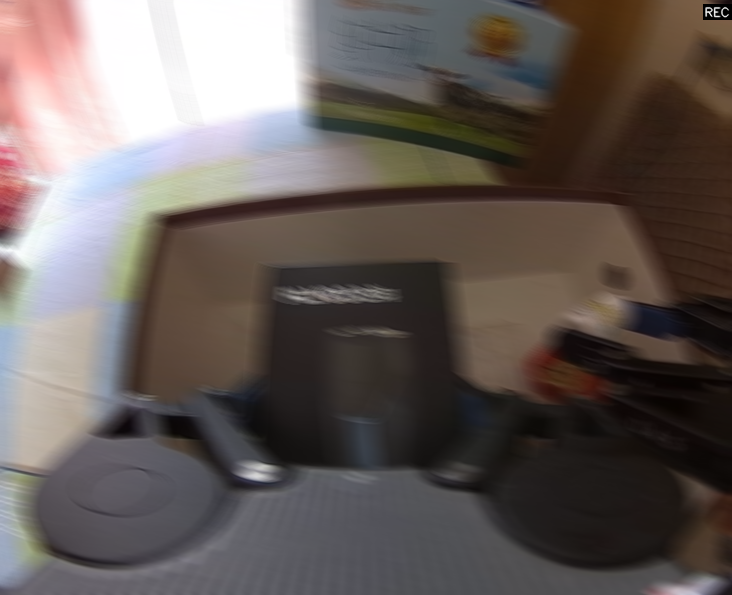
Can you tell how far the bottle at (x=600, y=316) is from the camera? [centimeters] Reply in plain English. In camera coordinates, the bottle at (x=600, y=316) has a depth of 15.2 cm.
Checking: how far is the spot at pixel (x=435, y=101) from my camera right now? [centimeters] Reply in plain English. The depth of the spot at pixel (x=435, y=101) is 33.2 cm.
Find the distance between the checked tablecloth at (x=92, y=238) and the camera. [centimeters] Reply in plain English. The checked tablecloth at (x=92, y=238) sits 30.8 cm from the camera.
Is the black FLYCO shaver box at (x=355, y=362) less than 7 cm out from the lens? no
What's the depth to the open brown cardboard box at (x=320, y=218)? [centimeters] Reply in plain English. Relative to the camera, the open brown cardboard box at (x=320, y=218) sits at a depth of 19.6 cm.
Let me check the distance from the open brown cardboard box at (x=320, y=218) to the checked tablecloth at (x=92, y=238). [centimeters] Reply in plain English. The open brown cardboard box at (x=320, y=218) and the checked tablecloth at (x=92, y=238) are 31.4 cm apart.
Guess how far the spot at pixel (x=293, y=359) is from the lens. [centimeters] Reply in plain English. Along the camera's viewing axis, the spot at pixel (x=293, y=359) is 12.0 cm out.
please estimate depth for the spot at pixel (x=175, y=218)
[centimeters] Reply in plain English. The z-distance from the camera to the spot at pixel (x=175, y=218) is 18.0 cm.
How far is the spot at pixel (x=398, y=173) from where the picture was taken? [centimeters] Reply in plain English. The estimated depth of the spot at pixel (x=398, y=173) from the camera is 36.4 cm.
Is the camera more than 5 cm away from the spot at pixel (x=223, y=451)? yes
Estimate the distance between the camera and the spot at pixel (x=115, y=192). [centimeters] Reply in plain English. The z-distance from the camera to the spot at pixel (x=115, y=192) is 34.5 cm.
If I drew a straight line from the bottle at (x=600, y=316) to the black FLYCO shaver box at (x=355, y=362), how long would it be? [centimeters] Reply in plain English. Taking depth into account, the bottle at (x=600, y=316) and the black FLYCO shaver box at (x=355, y=362) are 13.6 cm apart.
